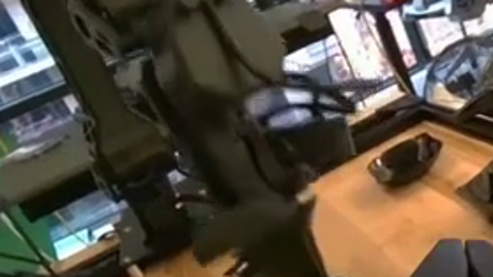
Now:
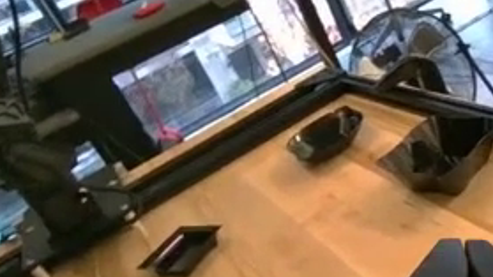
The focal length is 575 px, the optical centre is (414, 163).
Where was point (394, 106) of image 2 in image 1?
[473, 137]
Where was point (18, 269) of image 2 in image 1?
[116, 265]
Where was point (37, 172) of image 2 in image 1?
[142, 176]
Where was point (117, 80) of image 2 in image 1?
hidden
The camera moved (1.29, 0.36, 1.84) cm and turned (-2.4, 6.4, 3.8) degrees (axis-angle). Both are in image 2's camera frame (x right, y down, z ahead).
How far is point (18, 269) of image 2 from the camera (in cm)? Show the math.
Same point in image 1: (116, 265)
Lens distortion: too large to triangulate
Depth ≈ 62.5 cm
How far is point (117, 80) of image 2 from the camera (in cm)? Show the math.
Same point in image 1: hidden, so can't triangulate
Depth ≈ 109.8 cm
